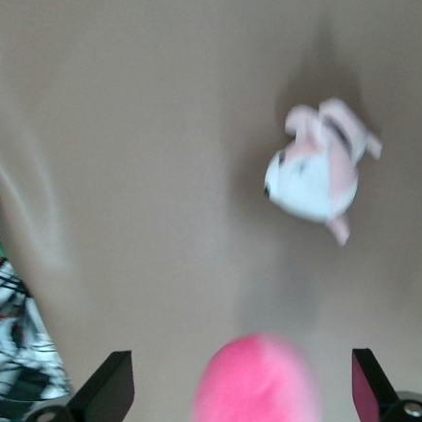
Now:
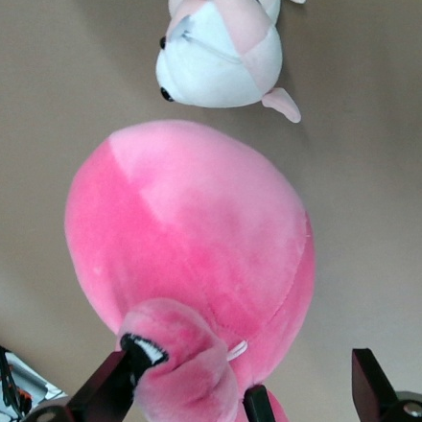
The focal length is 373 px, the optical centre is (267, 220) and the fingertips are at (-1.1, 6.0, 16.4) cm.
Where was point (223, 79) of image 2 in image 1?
[310, 202]
